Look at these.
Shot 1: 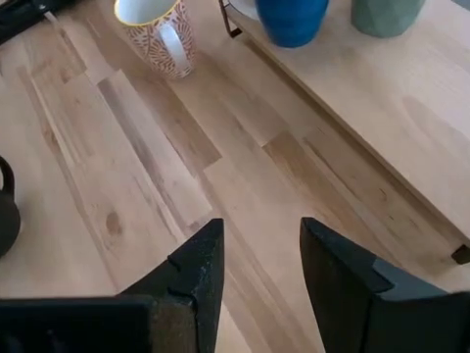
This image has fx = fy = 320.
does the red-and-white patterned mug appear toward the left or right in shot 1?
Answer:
left
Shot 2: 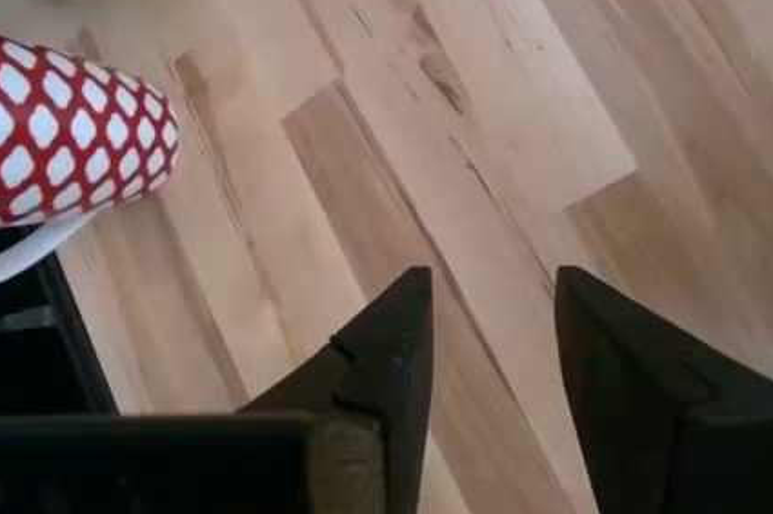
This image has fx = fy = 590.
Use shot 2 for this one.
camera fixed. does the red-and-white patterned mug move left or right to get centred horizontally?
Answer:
right
